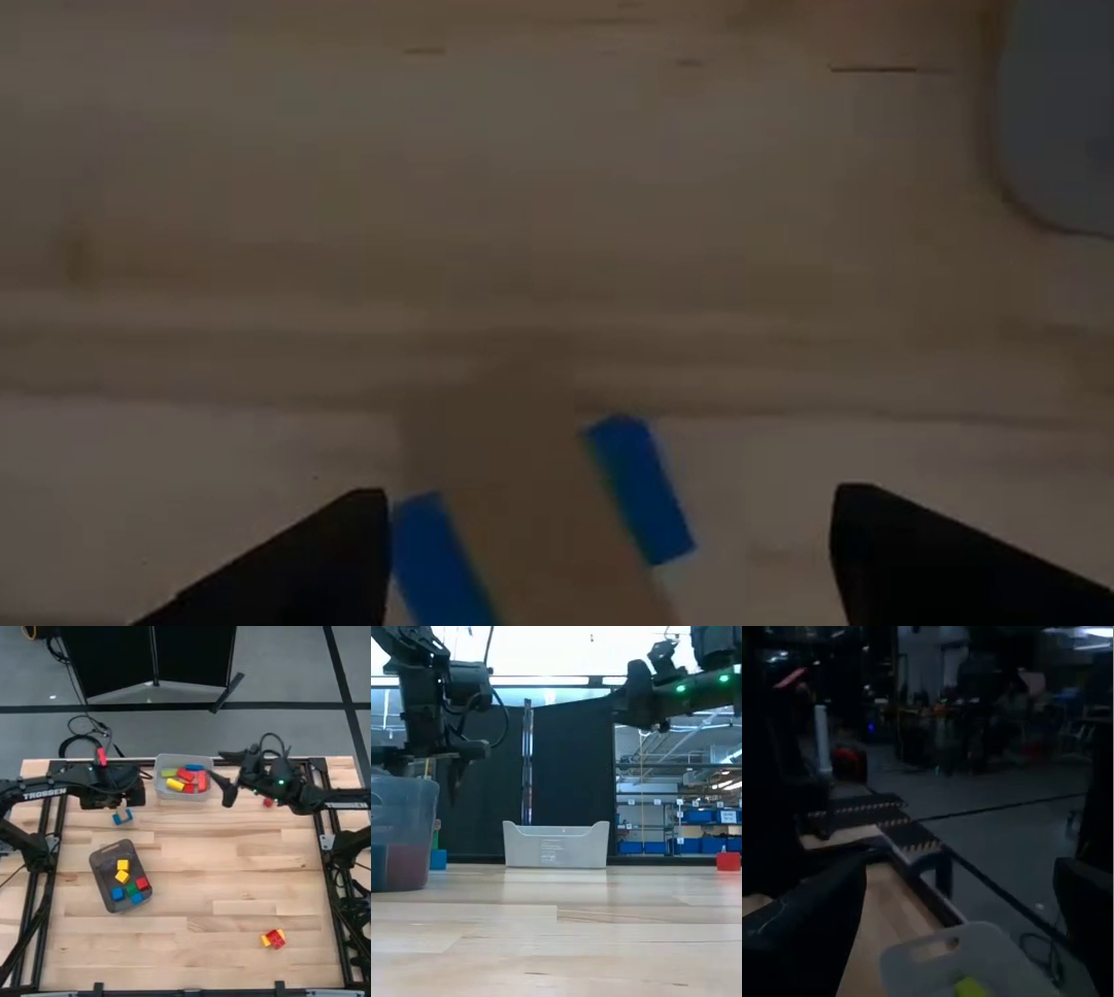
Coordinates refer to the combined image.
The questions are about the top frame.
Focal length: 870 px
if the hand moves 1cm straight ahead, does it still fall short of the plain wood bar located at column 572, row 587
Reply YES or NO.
YES
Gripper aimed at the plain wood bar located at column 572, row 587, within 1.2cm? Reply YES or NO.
NO
